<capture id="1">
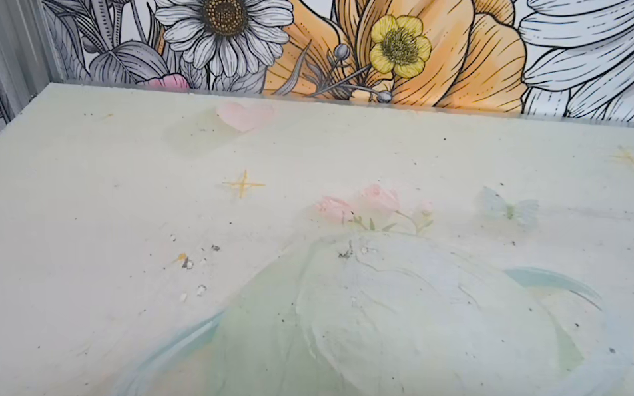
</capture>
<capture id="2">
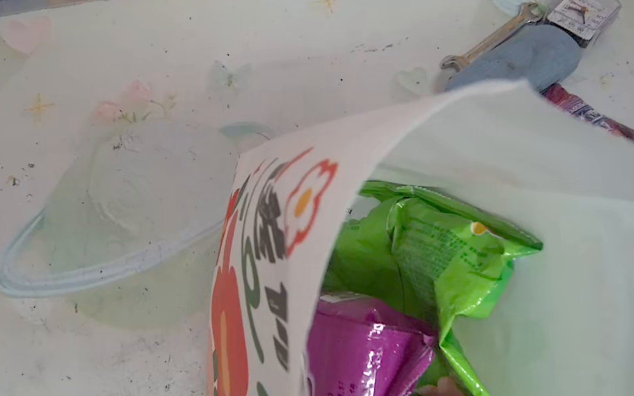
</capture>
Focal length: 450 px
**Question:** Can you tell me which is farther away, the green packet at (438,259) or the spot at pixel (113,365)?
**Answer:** spot at pixel (113,365)

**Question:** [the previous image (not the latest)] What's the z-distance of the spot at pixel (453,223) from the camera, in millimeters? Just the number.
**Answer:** 313

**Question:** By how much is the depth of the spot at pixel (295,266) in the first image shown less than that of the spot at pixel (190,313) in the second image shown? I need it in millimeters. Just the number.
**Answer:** 111

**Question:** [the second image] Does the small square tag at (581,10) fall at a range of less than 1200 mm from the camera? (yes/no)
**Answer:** yes

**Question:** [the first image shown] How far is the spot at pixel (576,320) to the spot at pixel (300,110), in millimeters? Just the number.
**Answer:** 266

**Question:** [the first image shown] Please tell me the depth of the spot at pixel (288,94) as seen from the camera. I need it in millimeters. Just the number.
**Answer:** 469

